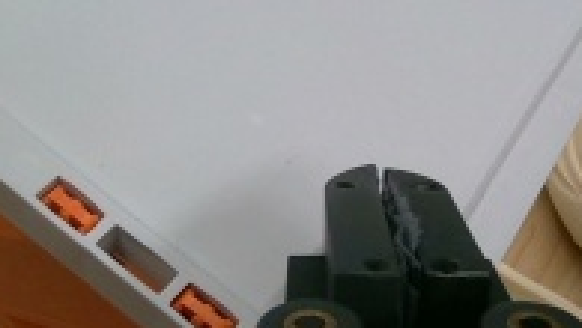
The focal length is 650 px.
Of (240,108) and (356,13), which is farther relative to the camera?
(356,13)

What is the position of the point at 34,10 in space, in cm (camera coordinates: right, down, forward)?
(-4.6, -2.8, 12.1)

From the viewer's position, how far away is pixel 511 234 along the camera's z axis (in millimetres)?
120

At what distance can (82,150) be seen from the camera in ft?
0.360

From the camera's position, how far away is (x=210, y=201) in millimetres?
111

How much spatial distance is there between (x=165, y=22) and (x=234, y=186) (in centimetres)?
3.7

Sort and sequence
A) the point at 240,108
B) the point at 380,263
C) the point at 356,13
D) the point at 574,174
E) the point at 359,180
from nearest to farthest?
the point at 380,263 < the point at 359,180 < the point at 240,108 < the point at 356,13 < the point at 574,174

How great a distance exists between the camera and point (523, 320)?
7.2cm

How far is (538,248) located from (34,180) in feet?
0.959

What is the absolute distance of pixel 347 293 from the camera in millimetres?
76

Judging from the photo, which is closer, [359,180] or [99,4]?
[359,180]

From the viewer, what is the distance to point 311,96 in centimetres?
12.8

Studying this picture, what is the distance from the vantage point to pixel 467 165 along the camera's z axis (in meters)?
0.129

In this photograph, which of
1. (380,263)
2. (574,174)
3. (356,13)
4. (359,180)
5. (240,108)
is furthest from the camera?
(574,174)

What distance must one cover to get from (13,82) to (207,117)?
0.033m

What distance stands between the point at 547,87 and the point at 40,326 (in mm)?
150

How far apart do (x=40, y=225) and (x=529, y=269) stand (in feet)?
0.920

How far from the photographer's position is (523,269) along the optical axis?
32.6 cm

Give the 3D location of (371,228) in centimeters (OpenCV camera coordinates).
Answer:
(1.1, 0.9, 8.6)

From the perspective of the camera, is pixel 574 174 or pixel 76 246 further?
pixel 574 174

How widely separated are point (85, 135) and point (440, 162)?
0.067 meters

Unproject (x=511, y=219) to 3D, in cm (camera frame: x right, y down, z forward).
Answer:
(4.2, 1.1, 12.2)

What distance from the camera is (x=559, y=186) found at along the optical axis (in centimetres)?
32.9
